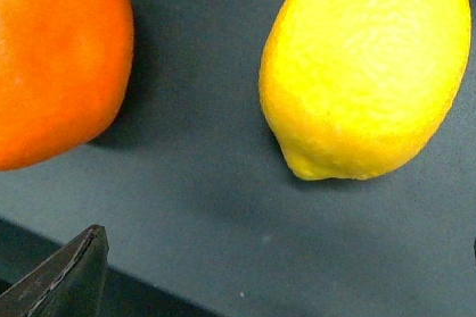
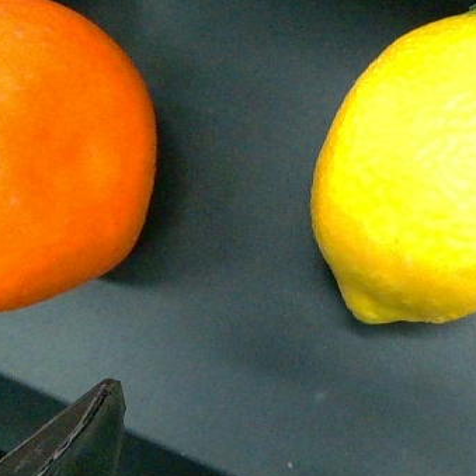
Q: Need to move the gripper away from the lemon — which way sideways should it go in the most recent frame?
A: left
